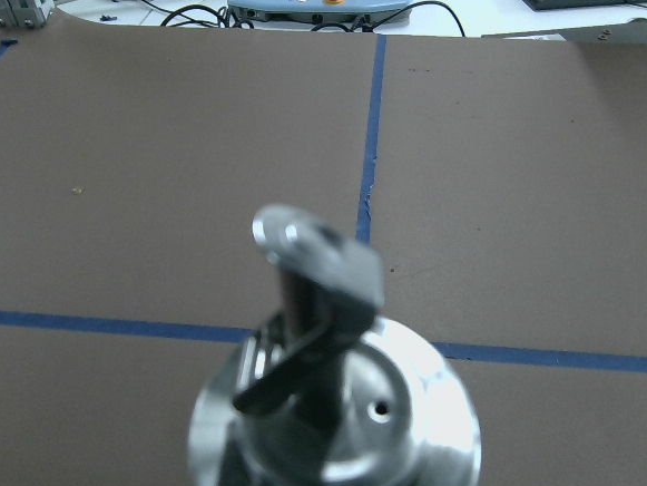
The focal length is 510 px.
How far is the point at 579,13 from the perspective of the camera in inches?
33.02

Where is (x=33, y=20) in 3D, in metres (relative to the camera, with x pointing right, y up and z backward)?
(-0.316, 0.243, -0.571)

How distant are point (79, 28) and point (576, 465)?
62.8 centimetres

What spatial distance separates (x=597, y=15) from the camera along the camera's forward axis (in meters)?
0.835

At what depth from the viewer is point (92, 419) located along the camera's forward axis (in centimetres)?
26.6

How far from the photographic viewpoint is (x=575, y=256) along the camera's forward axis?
338 millimetres

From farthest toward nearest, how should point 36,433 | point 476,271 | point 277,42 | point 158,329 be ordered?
point 277,42 > point 476,271 > point 158,329 > point 36,433

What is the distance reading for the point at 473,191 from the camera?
1.265 feet

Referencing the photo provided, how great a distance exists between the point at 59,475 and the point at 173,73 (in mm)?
389

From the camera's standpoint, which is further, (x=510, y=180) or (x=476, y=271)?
(x=510, y=180)

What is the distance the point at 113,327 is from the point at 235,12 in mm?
662

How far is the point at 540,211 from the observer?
36.9 centimetres

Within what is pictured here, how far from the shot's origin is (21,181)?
1.322ft

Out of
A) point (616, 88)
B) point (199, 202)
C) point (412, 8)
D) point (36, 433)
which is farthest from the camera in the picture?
point (412, 8)

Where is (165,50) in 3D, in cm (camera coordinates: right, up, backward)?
(-16.7, 20.3, -55.1)

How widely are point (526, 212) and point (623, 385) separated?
138mm

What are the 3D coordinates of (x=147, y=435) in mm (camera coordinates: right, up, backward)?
(-88, -96, -260)

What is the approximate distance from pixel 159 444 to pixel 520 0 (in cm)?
90.9

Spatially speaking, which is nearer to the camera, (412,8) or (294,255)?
(294,255)

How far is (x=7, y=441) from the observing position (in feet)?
0.850

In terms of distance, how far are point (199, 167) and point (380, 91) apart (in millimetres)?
188

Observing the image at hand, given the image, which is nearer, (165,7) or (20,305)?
(20,305)

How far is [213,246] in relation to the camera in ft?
1.149
